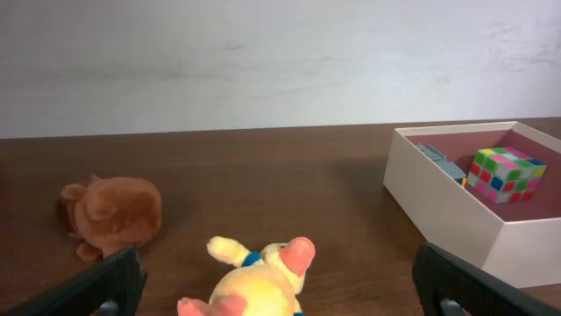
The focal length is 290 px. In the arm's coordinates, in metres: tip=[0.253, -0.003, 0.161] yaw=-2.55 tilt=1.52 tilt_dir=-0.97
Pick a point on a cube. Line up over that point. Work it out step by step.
Cube: pixel (507, 172)
Going straight down, the gripper lands: below the picture
Error right in the picture: about 0.289 m
Error up in the picture: about 0.243 m
Picture right, in the arm's axes = (cos(yaw), sin(yaw)) = (cos(-2.55), sin(-2.55)) = (-0.830, -0.558)
Picture up, in the arm's axes = (-sin(yaw), cos(yaw)) = (0.558, -0.830)
Move = error right * picture right + error up * picture up = 0.289 * (-0.830, -0.558) + 0.243 * (0.558, -0.830) = (-0.104, -0.363) m
Target = tip + move = (0.253, -0.003) + (-0.104, -0.363) = (0.149, -0.366) m
Distance to move = sqrt((-0.104)^2 + (-0.363)^2) = 0.378 m
Lined up before moving (within 0.02 m)? 0.378 >= 0.02, so no
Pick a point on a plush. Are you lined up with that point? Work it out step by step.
Plush: pixel (256, 290)
Going straight down, the gripper lands: below the picture
Error right in the picture: about -0.019 m
Error up in the picture: about 0.066 m
Picture right, in the arm's axes = (cos(yaw), sin(yaw)) = (cos(-2.55), sin(-2.55)) = (-0.830, -0.558)
Picture up, in the arm's axes = (-sin(yaw), cos(yaw)) = (0.558, -0.830)
Move = error right * picture right + error up * picture up = -0.019 * (-0.830, -0.558) + 0.066 * (0.558, -0.830) = (0.053, -0.044) m
Target = tip + move = (0.253, -0.003) + (0.053, -0.044) = (0.306, -0.047) m
Distance to move = sqrt(0.053^2 + (-0.044)^2) = 0.069 m
Lined up (within 0.02 m)? 0.069 >= 0.02, so no
